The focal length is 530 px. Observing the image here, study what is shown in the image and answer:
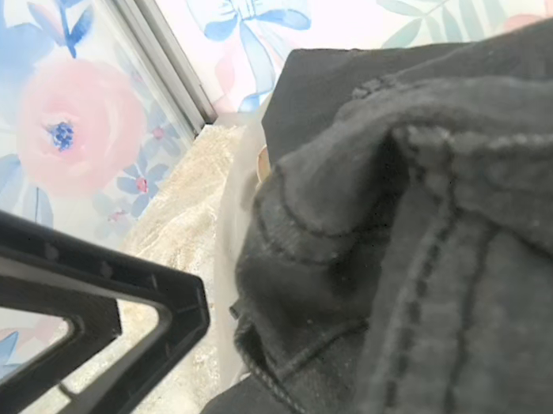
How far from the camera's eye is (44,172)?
1.740 ft

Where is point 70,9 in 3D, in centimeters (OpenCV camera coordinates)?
(-19.4, -16.9, 54.5)

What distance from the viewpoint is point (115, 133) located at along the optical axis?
589 millimetres

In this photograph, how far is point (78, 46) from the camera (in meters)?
0.553

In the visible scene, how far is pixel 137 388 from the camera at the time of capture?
0.385 ft

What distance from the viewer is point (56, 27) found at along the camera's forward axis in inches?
21.07

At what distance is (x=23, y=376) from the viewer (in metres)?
0.158

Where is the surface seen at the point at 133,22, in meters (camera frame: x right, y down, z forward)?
(-0.143, -0.168, 0.574)

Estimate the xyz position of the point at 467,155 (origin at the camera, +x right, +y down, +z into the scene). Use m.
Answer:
(0.025, -0.006, 0.071)

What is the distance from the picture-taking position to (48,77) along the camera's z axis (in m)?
0.530

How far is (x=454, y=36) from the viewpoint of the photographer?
430mm

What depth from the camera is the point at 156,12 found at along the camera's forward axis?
58.0 cm
